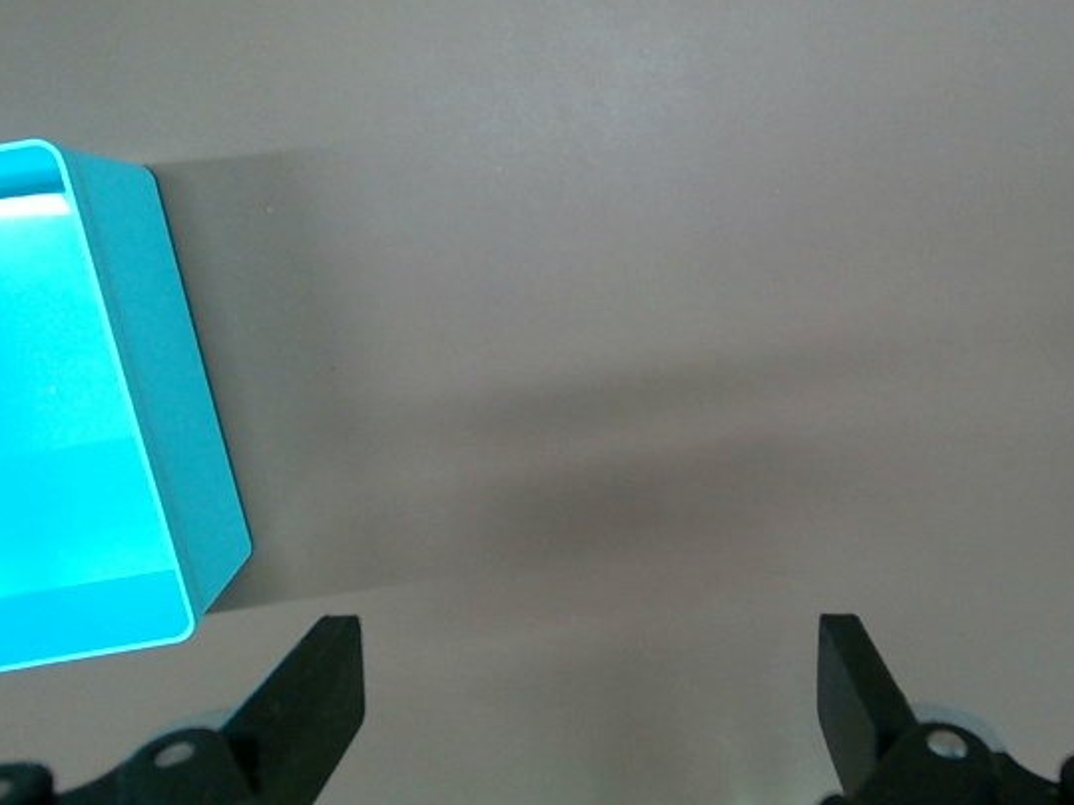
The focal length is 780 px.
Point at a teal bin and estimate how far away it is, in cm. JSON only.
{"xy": [124, 536], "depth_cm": 58.8}
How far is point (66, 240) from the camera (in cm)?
54.5
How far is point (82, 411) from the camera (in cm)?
56.8
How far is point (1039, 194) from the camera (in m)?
0.554
